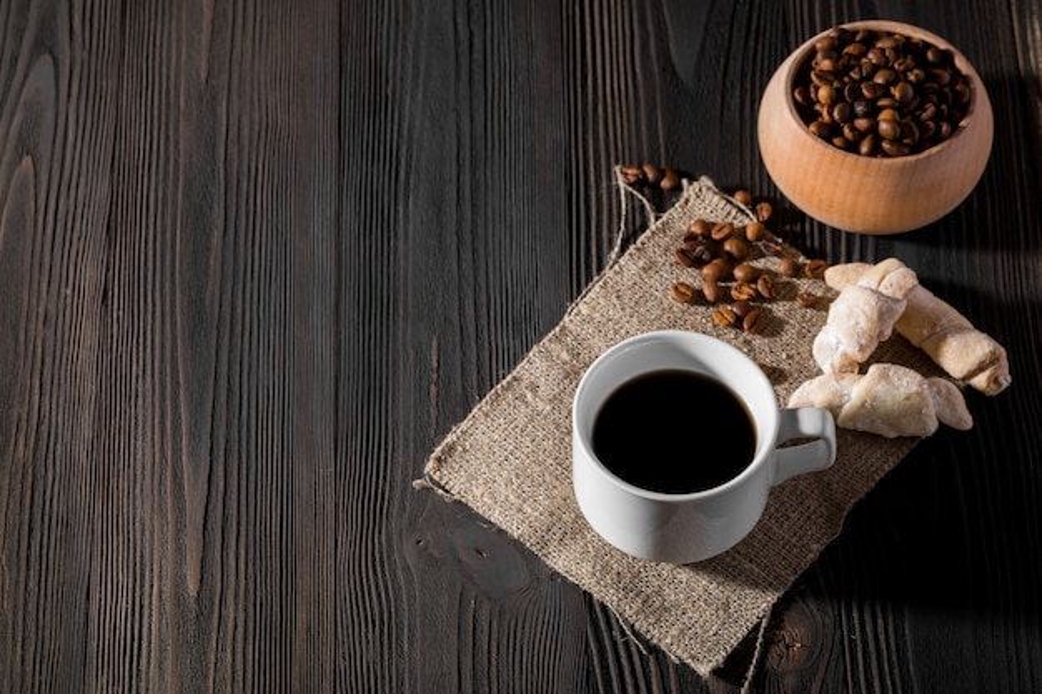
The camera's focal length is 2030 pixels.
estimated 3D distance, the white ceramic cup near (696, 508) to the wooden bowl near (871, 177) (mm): 181
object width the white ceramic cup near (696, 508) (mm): 86
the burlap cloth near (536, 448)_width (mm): 151
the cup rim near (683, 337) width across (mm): 77
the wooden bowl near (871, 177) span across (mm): 95
